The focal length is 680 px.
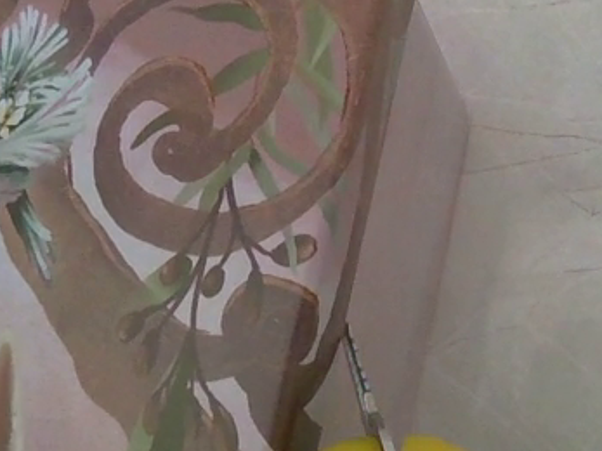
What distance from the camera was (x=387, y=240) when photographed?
12.0 centimetres

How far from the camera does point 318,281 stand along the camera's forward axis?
0.306 ft

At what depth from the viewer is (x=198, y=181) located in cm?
10.0

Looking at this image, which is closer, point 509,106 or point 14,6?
point 14,6

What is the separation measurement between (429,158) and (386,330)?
0.036 metres

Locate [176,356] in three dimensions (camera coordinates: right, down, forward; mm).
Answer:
(-17, 18, 95)

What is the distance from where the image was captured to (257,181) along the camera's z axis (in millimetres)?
97

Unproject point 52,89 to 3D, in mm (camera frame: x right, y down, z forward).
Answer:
(-38, -21, 110)

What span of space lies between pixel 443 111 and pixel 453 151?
0.017m

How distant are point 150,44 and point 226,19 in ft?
0.041

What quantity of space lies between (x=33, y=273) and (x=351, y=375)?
49 millimetres

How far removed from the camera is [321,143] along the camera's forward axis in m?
0.096

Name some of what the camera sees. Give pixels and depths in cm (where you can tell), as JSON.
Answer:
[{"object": "key", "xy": [366, 401]}, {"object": "pink illustrated tin", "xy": [92, 150], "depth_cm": 10.6}]

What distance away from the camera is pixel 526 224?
16.2 cm

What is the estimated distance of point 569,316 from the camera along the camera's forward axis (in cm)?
15.4

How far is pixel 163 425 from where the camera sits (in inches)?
3.69

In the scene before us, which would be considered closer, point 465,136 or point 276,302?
point 276,302

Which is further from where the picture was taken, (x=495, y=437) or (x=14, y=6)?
(x=495, y=437)
